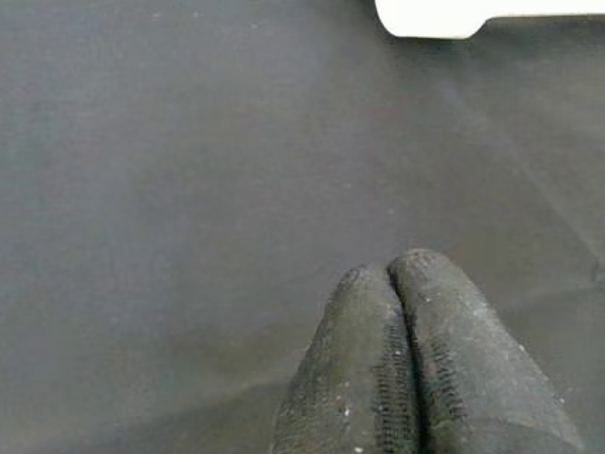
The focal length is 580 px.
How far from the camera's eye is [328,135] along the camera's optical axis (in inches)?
9.92

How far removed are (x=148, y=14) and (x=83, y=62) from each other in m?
0.04

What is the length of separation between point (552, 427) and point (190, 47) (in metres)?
0.25

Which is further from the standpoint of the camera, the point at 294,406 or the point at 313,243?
the point at 313,243

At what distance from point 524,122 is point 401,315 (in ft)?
0.74

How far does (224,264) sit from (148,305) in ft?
0.10

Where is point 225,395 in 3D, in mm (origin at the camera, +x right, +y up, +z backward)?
(-24, -53, -185)

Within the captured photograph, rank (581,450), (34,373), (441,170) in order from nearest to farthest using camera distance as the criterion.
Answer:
(581,450), (34,373), (441,170)

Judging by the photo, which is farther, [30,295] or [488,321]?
[30,295]

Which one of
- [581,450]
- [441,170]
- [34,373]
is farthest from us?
[441,170]

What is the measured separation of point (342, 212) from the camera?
0.758 feet

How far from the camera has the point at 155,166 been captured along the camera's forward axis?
0.23 meters

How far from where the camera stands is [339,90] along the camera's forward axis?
26.8 cm

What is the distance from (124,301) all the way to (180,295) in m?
0.02

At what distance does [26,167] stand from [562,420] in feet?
0.70

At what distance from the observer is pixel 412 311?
77 millimetres

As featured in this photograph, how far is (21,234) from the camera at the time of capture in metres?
0.21

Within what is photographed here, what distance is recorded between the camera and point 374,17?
300 mm

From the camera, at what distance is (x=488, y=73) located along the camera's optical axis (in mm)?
285

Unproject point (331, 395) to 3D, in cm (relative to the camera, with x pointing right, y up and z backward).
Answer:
(0.3, -1.9, -6.5)

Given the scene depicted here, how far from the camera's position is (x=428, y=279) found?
82mm

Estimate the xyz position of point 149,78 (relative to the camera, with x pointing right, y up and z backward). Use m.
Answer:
(-0.067, 0.066, -0.258)

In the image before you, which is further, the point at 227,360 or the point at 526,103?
the point at 526,103
